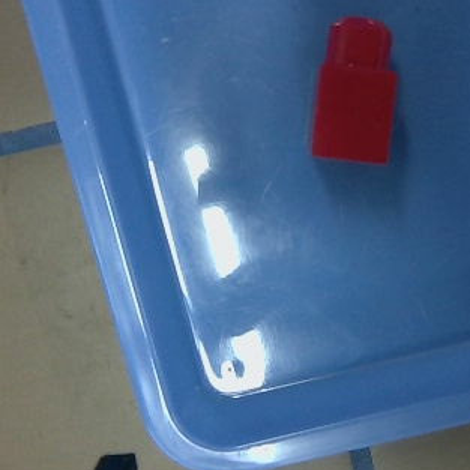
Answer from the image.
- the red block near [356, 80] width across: 3.1cm
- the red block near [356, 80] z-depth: 27.4cm
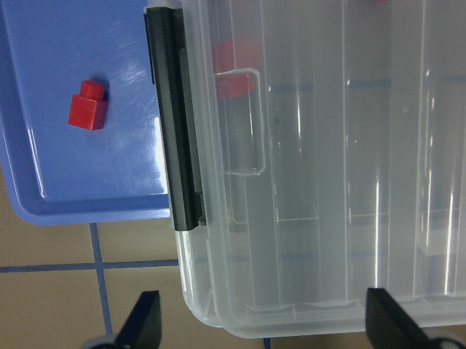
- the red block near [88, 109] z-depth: 40.8cm
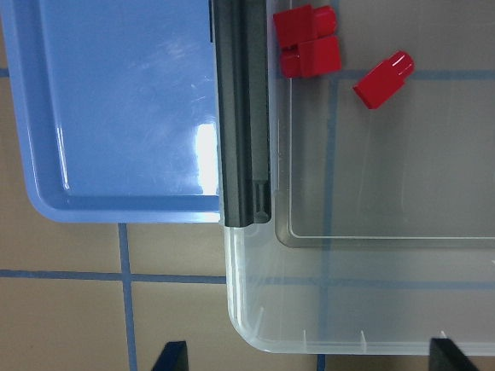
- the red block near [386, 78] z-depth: 37.7cm
